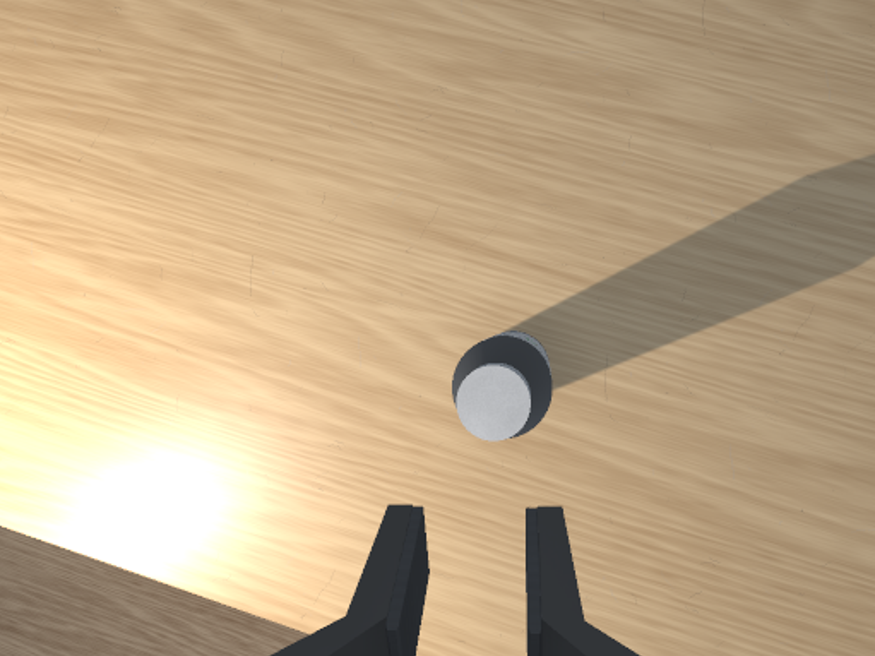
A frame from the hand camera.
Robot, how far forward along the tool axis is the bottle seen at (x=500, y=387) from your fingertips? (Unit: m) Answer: 0.095 metres more.
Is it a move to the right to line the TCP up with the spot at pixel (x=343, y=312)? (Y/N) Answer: N.
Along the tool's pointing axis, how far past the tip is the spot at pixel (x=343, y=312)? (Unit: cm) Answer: Estimated 25.3 centimetres.
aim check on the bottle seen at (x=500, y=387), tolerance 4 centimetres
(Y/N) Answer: Y.
